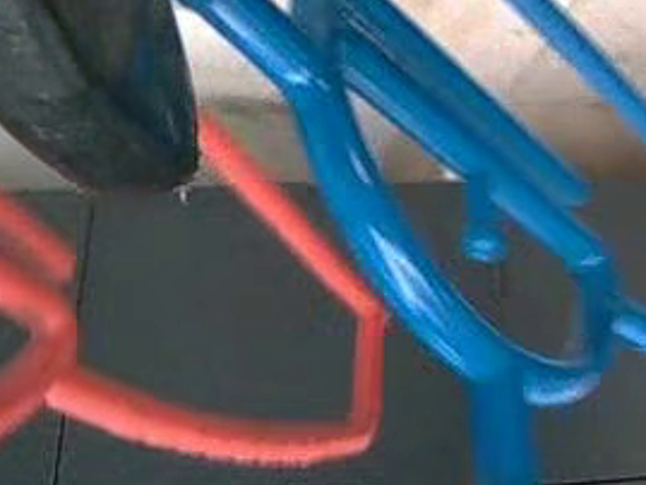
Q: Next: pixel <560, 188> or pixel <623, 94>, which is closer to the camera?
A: pixel <560, 188>
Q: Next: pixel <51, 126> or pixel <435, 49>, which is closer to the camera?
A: pixel <51, 126>
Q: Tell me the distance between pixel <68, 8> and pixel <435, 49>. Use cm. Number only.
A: 8.1
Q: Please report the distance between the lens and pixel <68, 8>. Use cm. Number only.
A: 7.2
